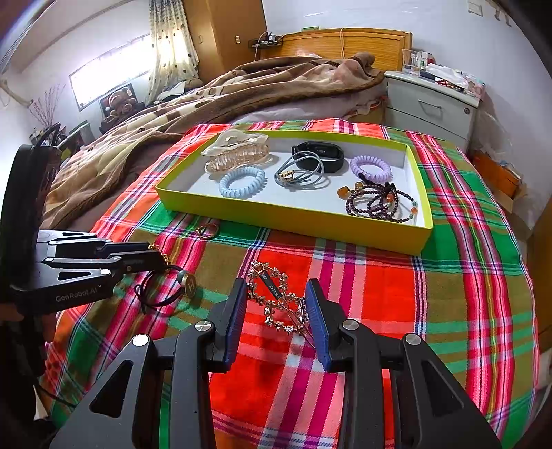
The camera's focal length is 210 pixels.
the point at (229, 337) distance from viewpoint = 7.4 cm
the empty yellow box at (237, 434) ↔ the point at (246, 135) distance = Not in view
